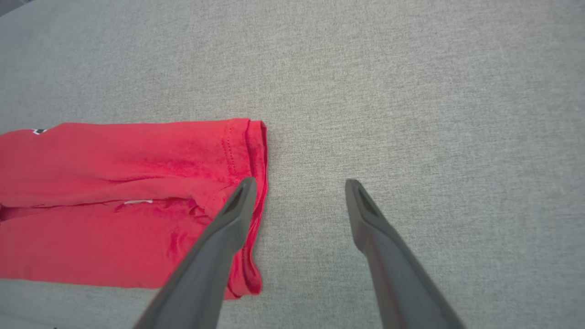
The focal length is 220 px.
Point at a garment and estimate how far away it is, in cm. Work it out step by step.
Position in the image: (116, 190)
Edges: (133, 124), (133, 286)
Apparent span = 286 - 124 = 162 px
Physical span ≈ 12.7 cm
Depth = focal length · physical span / apparent span = 220 · 12.7 / 162 = 17.2 cm
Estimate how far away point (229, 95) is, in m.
0.19
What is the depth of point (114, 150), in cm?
17.3
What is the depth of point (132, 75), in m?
0.22
